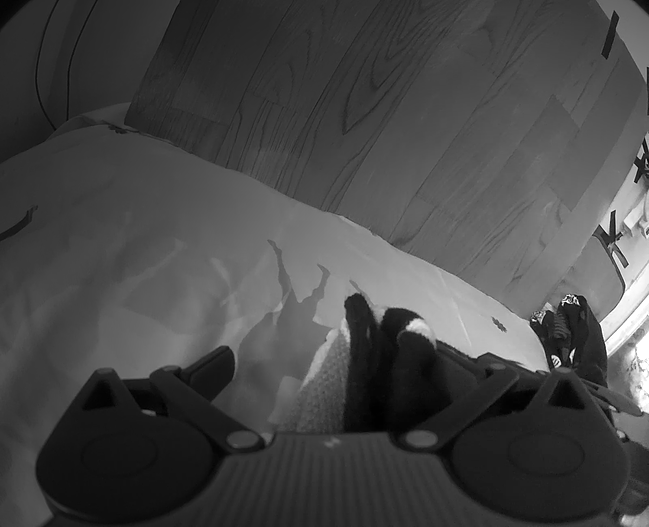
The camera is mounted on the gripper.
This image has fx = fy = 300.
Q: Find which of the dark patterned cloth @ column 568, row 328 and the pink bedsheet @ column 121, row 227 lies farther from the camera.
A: The dark patterned cloth.
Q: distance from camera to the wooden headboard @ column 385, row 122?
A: ~332 mm.
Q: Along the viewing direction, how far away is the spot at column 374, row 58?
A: ~283 mm.
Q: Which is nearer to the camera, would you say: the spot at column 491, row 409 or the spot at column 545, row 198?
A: The spot at column 491, row 409.
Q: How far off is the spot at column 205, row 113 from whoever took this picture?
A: ~309 mm.
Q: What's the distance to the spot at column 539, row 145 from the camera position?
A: ~332 mm.
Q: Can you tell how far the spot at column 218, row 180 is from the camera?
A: ~305 mm.
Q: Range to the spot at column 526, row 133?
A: ~323 mm.
